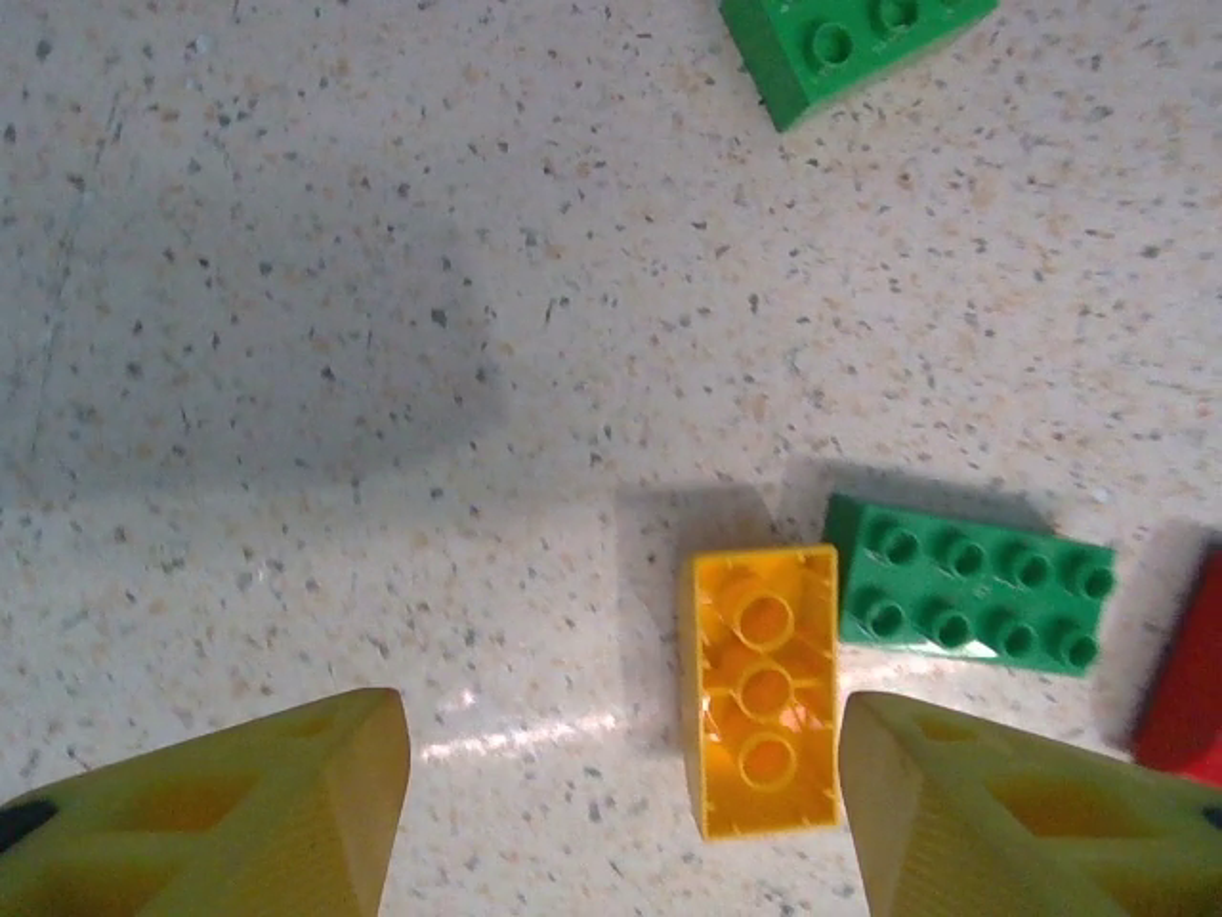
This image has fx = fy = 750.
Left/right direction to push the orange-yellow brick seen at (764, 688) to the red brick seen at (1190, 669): right.
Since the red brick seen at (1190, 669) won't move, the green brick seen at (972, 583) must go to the right in the image to meet it.
